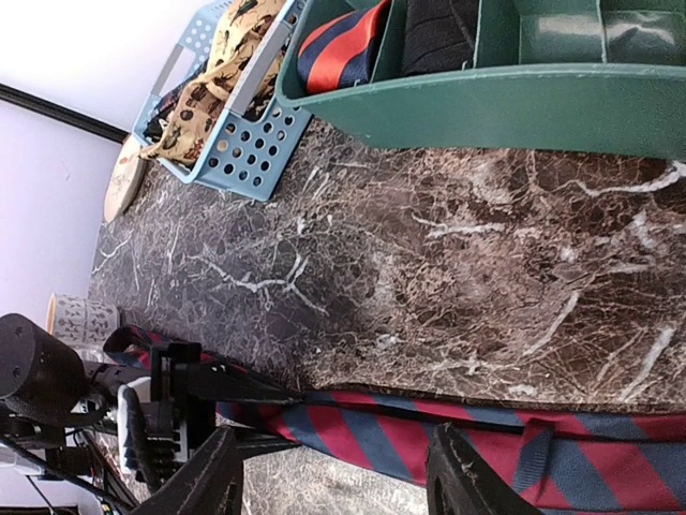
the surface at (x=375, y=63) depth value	7.0 inches
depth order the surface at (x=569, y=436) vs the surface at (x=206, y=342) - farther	The surface at (x=206, y=342)
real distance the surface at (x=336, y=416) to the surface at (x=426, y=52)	8.4 inches
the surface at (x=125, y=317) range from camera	20.5 inches
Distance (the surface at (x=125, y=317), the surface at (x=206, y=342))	10.5 inches
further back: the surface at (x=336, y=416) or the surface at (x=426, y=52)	The surface at (x=336, y=416)
